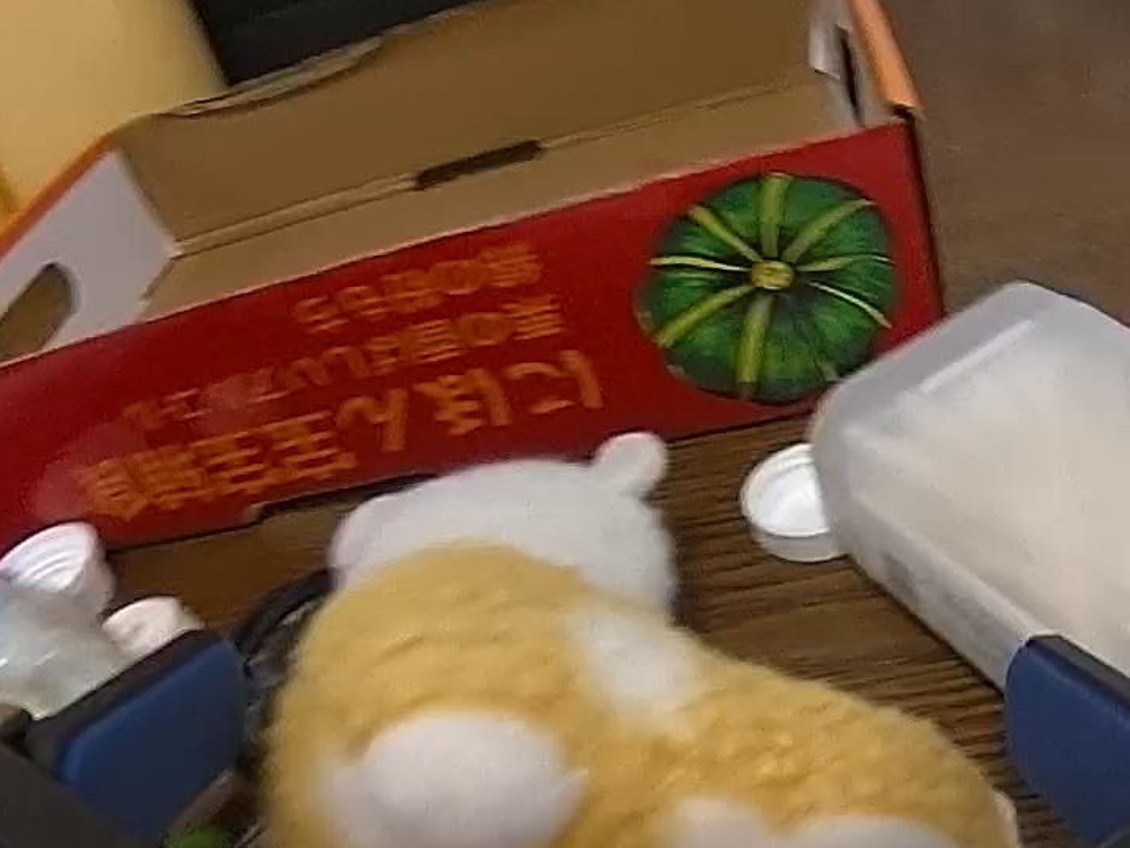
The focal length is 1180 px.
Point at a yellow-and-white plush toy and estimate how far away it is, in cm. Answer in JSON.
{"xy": [508, 760], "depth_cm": 12.3}
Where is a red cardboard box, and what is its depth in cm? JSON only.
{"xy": [560, 213], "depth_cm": 25.1}
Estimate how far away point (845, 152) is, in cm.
24.0
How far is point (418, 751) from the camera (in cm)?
12.3
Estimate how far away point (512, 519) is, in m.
0.181
